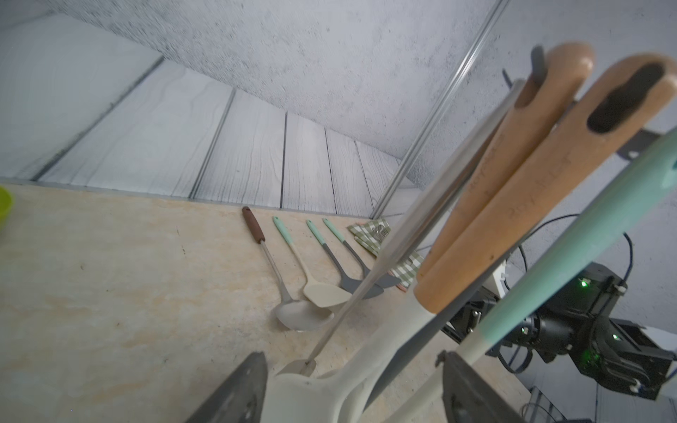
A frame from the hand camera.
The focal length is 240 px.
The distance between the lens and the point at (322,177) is 75.2 centimeters.
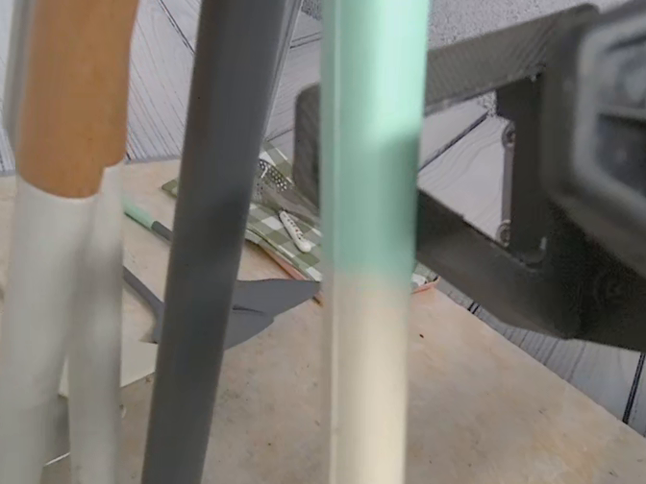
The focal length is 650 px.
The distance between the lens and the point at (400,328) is 6.5 centimeters.
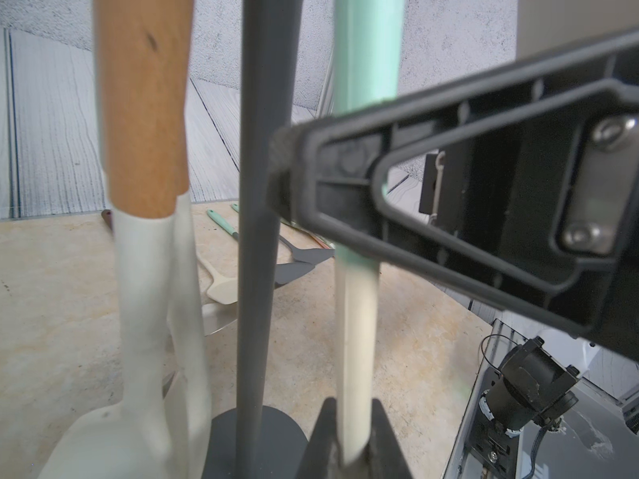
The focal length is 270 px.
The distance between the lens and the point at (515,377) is 35.4 centimeters.
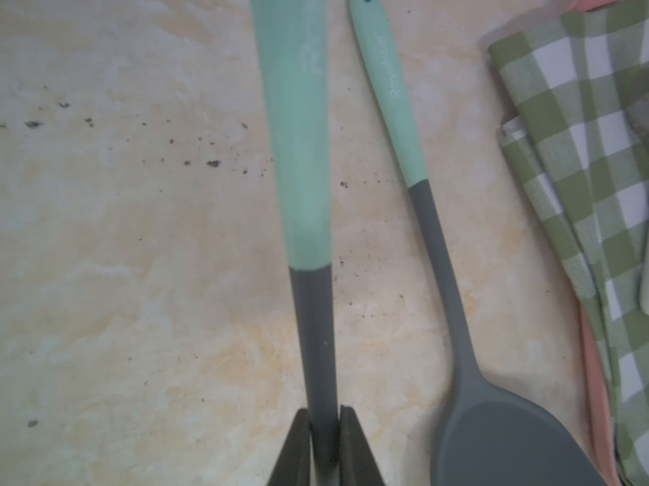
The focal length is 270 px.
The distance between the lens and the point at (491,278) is 16.6 centimeters.
